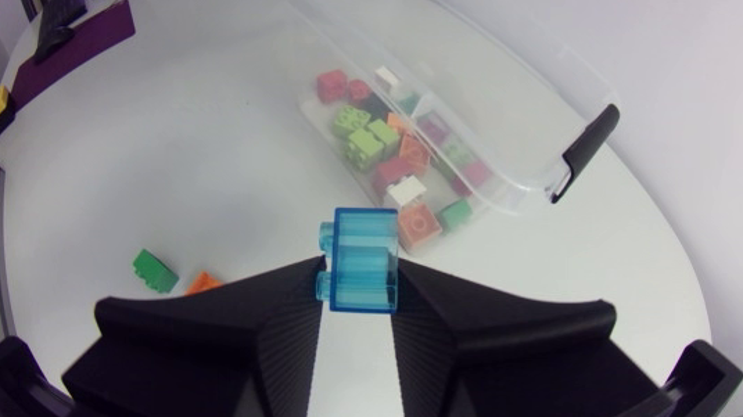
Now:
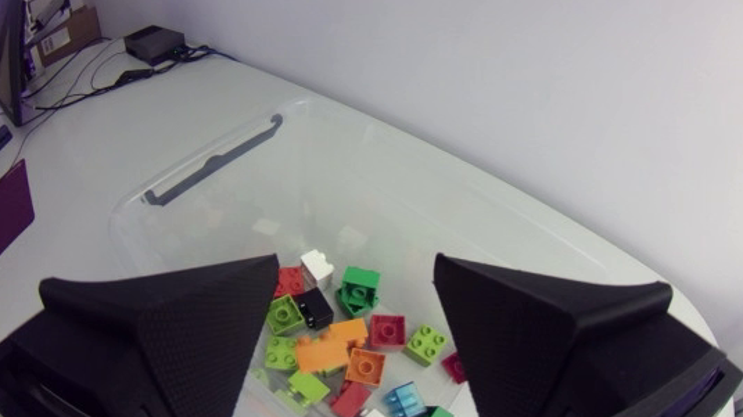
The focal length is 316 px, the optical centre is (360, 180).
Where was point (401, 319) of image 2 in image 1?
[443, 133]
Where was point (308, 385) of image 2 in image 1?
[366, 142]
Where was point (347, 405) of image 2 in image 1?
[392, 169]
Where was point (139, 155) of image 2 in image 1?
[249, 0]
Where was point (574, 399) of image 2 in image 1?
on the gripper
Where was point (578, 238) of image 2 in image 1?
[608, 156]
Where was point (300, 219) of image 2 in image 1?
[386, 40]
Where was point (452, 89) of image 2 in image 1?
[523, 3]
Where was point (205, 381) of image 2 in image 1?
on the gripper
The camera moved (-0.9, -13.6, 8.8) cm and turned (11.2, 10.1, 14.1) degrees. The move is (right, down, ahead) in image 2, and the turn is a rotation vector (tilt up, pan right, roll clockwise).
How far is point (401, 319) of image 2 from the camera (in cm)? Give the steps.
In image 1: (443, 133)
Lens distortion: too large to triangulate
Depth ≈ 27.9 cm
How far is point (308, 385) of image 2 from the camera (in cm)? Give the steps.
In image 1: (366, 142)
Lens distortion: too large to triangulate
Depth ≈ 21.6 cm
